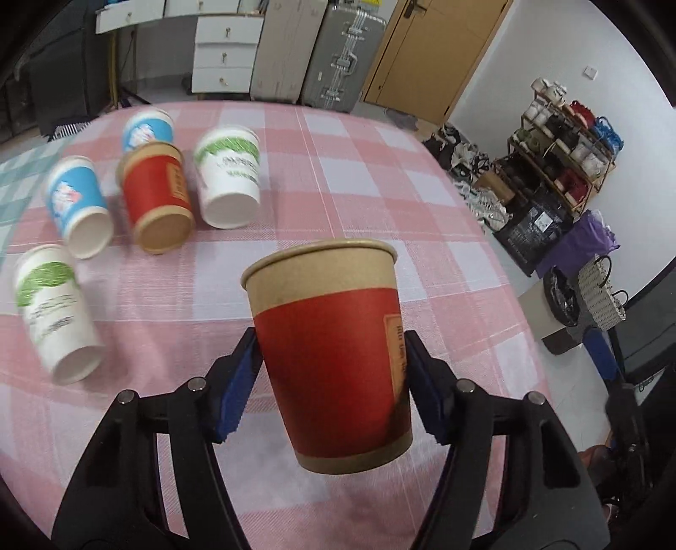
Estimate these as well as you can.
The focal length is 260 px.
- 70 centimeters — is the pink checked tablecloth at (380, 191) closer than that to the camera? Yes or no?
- yes
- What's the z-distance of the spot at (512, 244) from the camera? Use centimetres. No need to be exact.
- 123 centimeters
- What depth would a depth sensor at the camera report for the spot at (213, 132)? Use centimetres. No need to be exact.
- 21 centimeters
